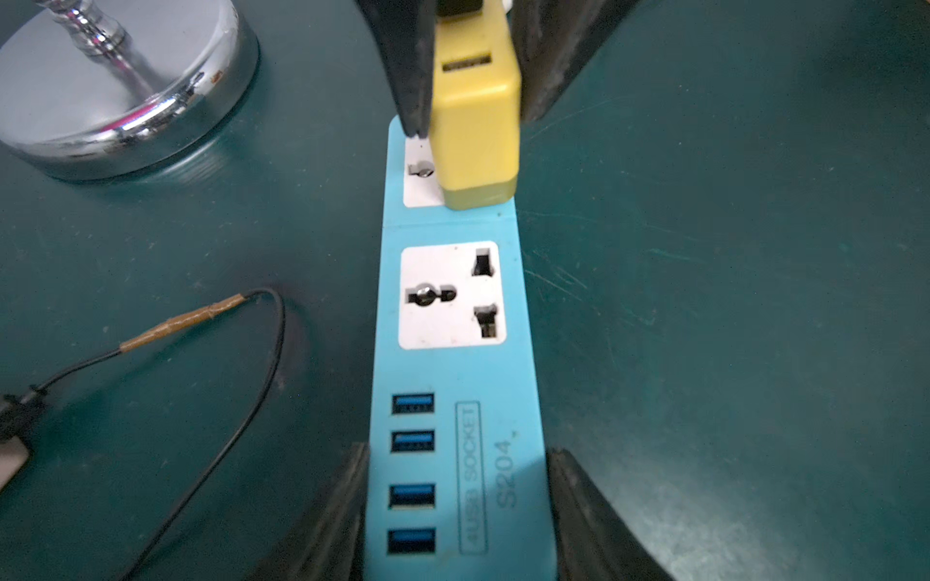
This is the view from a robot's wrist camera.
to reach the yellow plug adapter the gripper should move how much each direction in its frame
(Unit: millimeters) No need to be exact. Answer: Right by 3 mm, then up by 95 mm, then forward by 25 mm
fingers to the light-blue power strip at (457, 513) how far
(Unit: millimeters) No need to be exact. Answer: 23 mm
